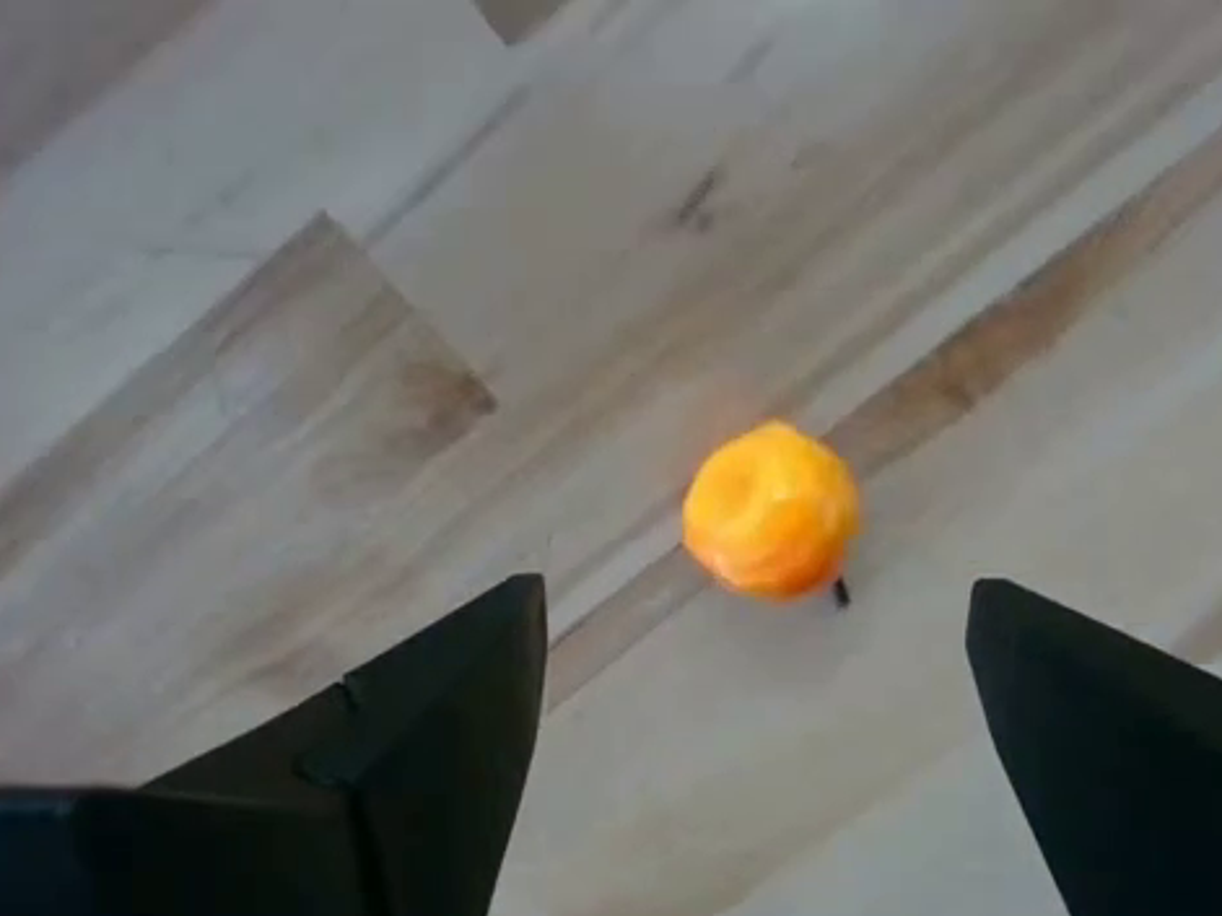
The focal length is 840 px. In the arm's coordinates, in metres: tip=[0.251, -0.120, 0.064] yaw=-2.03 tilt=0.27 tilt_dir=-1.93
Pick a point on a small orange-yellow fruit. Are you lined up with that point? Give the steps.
Small orange-yellow fruit: at (771, 491)
Spot straight below the gripper: (649, 478)
Offset right in the image ≈ 0.016 m
Offset up in the image ≈ 0.004 m
Image right, in the arm's axes = (cos(yaw), sin(yaw)) = (cos(-2.03), sin(-2.03)) = (-0.443, -0.896)
Image up, in the arm's axes = (-sin(yaw), cos(yaw)) = (0.896, -0.443)
Move = offset right × image right + offset up × image up = 0.016 × (-0.443, -0.896) + 0.004 × (0.896, -0.443) = (-0.004, -0.016) m
New position = tip + move = (0.251, -0.120) + (-0.004, -0.016) = (0.247, -0.136) m
Distance to move = √((-0.004)² + (-0.016)²) = 0.016 m
Lined up (within 0.02 m)? 0.016 < 0.02, so yes
